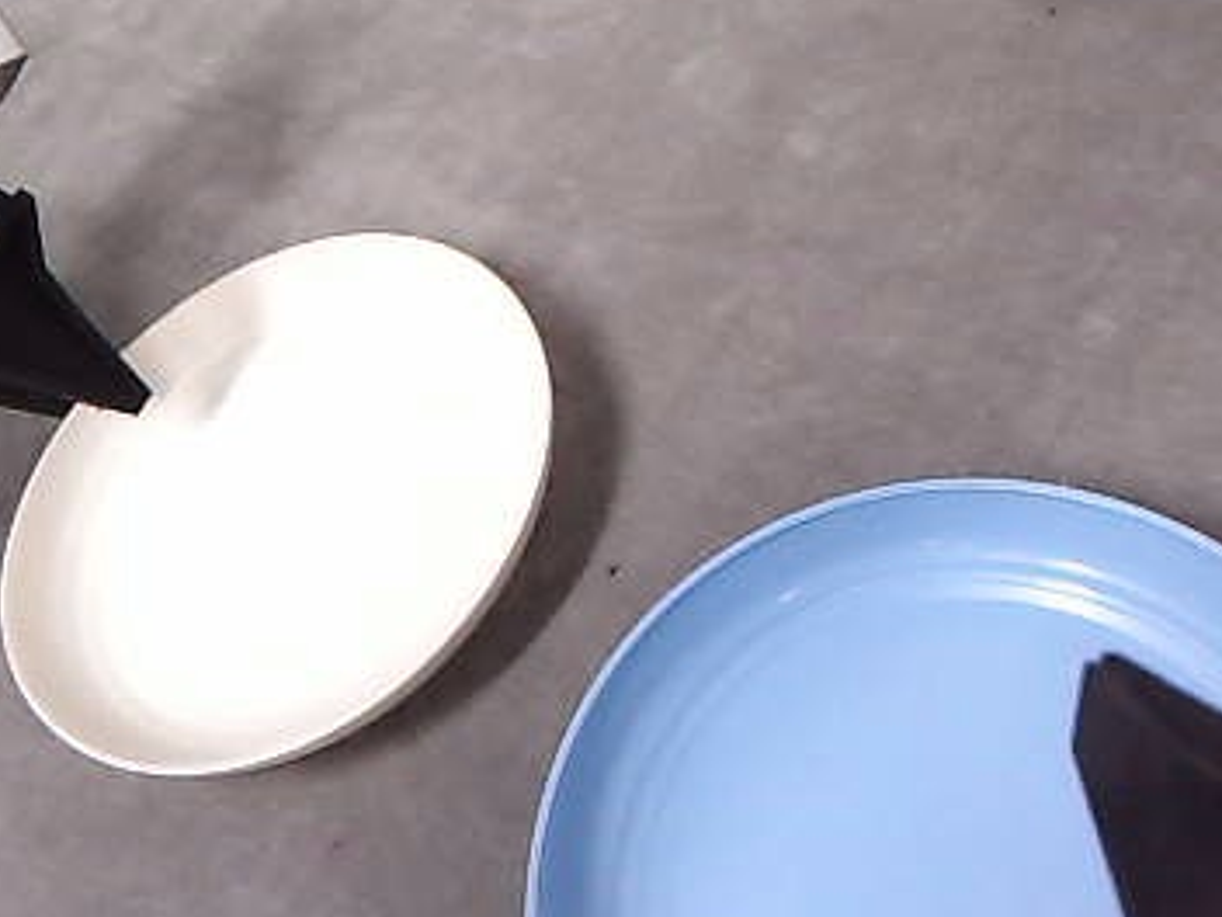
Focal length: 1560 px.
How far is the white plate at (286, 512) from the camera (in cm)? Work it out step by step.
Physical span ≈ 19.5 cm
Edges: (75, 749), (489, 271)
Apparent span = √((489 − 75)² + (749 − 271)²) = 632 px
Depth = focal length × physical span / apparent span = 1560 × 19.5 / 632 = 48.1 cm
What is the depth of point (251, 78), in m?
0.69
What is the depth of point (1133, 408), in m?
0.42
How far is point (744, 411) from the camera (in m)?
0.47
